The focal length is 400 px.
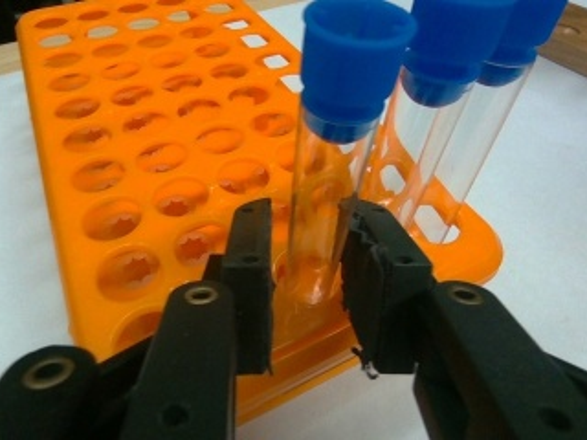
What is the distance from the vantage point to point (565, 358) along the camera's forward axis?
151 millimetres

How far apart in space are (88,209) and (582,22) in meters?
0.364

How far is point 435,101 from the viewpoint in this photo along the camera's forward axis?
7.1cm

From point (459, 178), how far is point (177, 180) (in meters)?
0.089

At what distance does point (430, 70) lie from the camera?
6.5 centimetres

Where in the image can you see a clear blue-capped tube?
(336, 165)

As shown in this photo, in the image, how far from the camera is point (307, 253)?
0.084 meters

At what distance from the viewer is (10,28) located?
124.4 cm

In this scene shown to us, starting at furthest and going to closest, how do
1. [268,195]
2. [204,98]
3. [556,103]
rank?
[556,103] > [204,98] > [268,195]

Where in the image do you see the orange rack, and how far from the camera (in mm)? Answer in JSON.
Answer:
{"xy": [158, 175], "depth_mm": 137}

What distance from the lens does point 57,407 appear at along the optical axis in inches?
1.97

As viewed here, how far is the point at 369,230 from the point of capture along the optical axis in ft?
0.277

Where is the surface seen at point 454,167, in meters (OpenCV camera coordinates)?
(0.041, -0.013, 0.103)

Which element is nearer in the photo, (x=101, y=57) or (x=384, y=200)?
(x=384, y=200)

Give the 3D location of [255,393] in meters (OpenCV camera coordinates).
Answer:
(-0.008, 0.038, 0.087)

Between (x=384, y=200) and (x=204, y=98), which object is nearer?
(x=384, y=200)

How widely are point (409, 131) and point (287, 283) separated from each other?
0.044 metres

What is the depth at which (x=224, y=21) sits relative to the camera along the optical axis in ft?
0.717

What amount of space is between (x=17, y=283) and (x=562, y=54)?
0.364 meters
